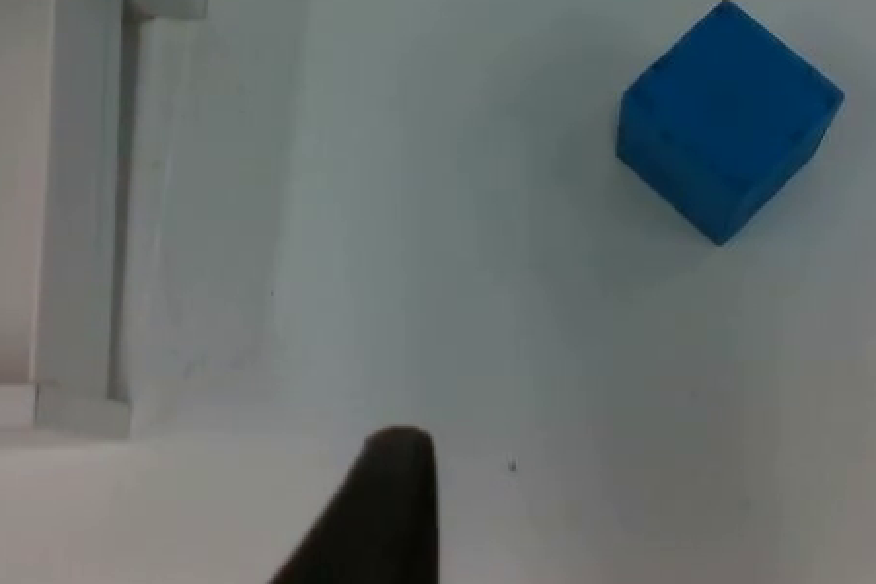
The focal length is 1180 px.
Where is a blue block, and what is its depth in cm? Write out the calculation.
Position in the image: (719, 123)
Opposite edges: (656, 189), (789, 49)
Apparent size = sqrt((789 - 656)^2 + (189 - 49)^2) = 193 px
True size ≈ 6.3 cm
Distance = focal length * true size / apparent size = 1180 * 6.3 / 193 = 38.5 cm
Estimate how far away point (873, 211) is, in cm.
39.6
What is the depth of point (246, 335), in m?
0.390
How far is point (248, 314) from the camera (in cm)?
39.3
